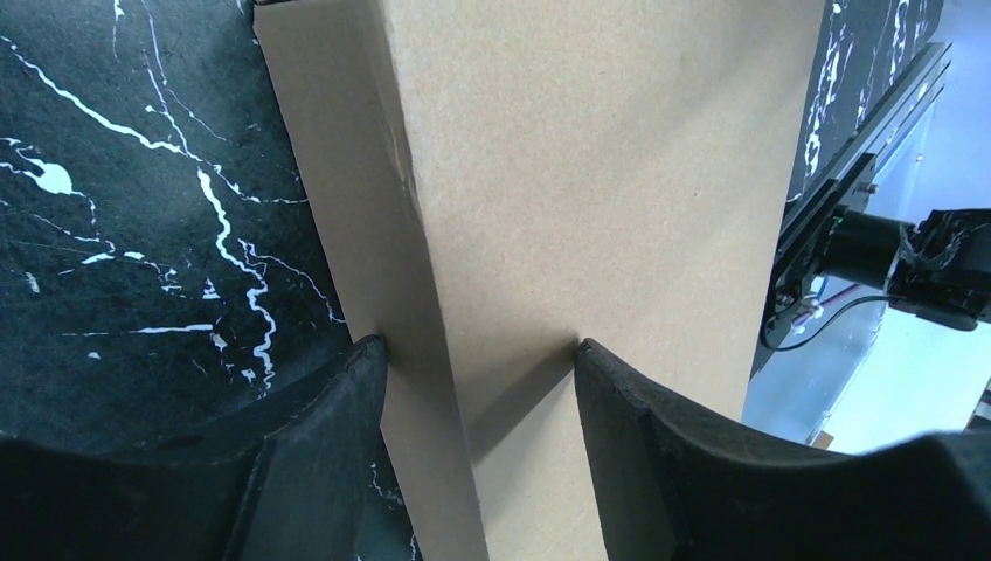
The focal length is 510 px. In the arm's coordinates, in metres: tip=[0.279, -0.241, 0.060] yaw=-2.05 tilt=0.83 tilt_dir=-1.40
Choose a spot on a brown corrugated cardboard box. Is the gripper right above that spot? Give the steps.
Brown corrugated cardboard box: pixel (545, 143)
Spot straight below the gripper: (478, 345)
Gap right in the image ≈ 0.007 m
Gap up in the image ≈ 0.059 m
Image right, in the arm's axes = (cos(yaw), sin(yaw)) = (cos(-2.05), sin(-2.05)) = (-0.461, -0.887)
Image up, in the arm's axes = (-sin(yaw), cos(yaw)) = (0.887, -0.461)
Move = gap right × image right + gap up × image up = 0.007 × (-0.461, -0.887) + 0.059 × (0.887, -0.461) = (0.049, -0.033) m
Target = tip + move = (0.279, -0.241) + (0.049, -0.033) = (0.328, -0.274) m
Distance to move = √(0.049² + (-0.033)²) = 0.059 m
Lined up (within 0.02 m)? 0.059 ≥ 0.02, so no
